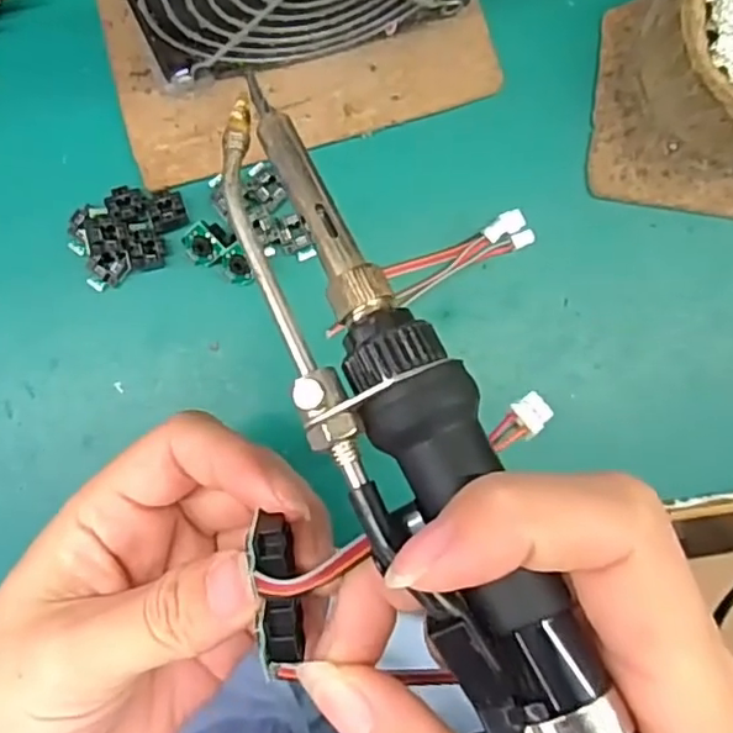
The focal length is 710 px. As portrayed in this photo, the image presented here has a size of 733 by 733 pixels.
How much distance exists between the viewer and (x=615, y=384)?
0.903 feet

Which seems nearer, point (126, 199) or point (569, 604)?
point (569, 604)

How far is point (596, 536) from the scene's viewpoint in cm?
11.8

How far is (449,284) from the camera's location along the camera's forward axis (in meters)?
0.27

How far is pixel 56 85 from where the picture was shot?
0.863 ft

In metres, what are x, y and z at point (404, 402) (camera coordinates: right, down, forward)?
(0.006, 0.006, 0.136)

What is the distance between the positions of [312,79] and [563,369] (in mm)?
146

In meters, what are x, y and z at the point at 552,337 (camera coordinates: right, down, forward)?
(0.067, -0.012, 0.275)

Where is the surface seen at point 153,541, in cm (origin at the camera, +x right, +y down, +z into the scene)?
(-5.6, 4.4, 18.3)

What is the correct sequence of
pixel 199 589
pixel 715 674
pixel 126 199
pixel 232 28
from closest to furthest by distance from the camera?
pixel 715 674
pixel 199 589
pixel 232 28
pixel 126 199

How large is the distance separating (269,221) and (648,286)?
5.65 inches

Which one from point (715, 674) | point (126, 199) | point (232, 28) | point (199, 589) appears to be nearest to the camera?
point (715, 674)

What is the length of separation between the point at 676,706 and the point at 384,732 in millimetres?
49

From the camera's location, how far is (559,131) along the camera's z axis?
275 millimetres

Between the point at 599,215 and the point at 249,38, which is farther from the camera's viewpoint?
the point at 599,215

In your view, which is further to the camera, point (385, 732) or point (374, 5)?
point (374, 5)

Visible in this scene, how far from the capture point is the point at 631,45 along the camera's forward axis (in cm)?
27.5

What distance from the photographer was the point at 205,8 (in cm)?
21.2

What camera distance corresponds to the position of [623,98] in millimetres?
276

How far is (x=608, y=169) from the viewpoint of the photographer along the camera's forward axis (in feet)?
0.90

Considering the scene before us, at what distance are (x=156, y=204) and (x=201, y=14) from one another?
72 millimetres

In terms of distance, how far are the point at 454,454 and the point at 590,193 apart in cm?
17.7

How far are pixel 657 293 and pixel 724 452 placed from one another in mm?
61
